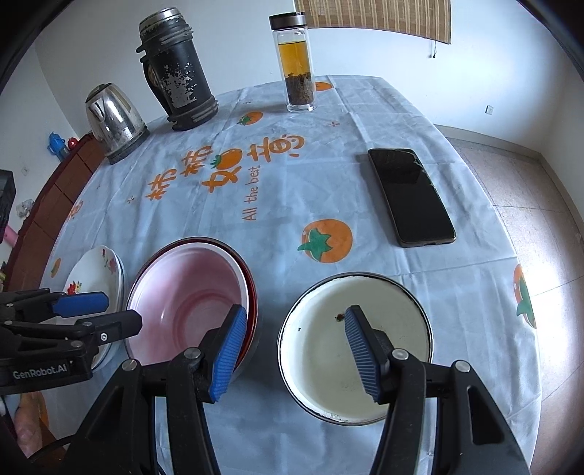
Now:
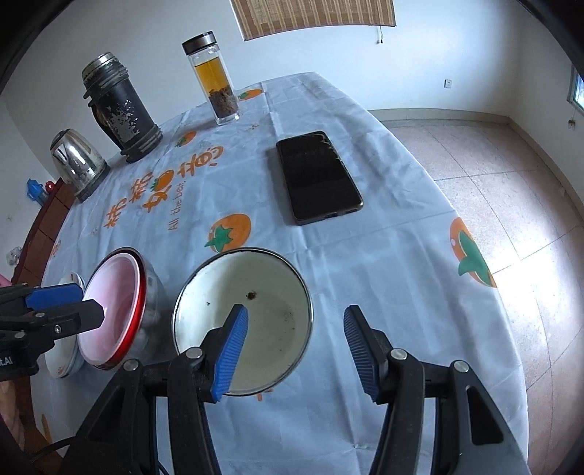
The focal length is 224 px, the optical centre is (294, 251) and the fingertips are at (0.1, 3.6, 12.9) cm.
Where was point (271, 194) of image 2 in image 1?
[369, 206]
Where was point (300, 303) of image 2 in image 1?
[415, 332]
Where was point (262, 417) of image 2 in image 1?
[361, 437]
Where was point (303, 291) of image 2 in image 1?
[422, 322]
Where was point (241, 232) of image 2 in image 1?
[341, 242]
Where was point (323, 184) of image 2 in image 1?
[424, 209]
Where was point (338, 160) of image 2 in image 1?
[432, 187]
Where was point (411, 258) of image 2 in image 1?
[487, 296]
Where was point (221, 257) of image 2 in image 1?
[342, 278]
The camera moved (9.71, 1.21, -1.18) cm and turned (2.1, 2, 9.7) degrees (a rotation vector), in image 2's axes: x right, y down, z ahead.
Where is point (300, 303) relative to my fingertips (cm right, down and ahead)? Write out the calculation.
Match in image 1: (415, 332)
Lens distortion: too large to triangulate
Depth by eye ≈ 15.3 cm
Right of the camera = (x − centre x) × depth ÷ focal length = (300 − 294) × 15.3 ÷ 224 = 0.4 cm
Down from the camera = (y − centre y) × depth ÷ focal length = (303 − 251) × 15.3 ÷ 224 = 3.6 cm
From the fingertips = (right, down, depth) − fingertips = (0.4, 3.6, 15.3) − (0.1, 3.6, 12.9) = (0.3, 0.0, 2.4) cm
Between the fingers? no
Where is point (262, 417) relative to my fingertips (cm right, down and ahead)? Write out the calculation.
Match in image 1: (361, 437)
Lens distortion: too large to triangulate
Depth by eye ≈ 14.1 cm
Right of the camera ≈ -2.5 cm
Down from the camera ≈ 13.2 cm
From the fingertips = (right, down, depth) − fingertips = (-2.5, 13.2, 14.1) − (0.1, 3.6, 12.9) = (-2.6, 9.6, 1.2) cm
Between the fingers? no
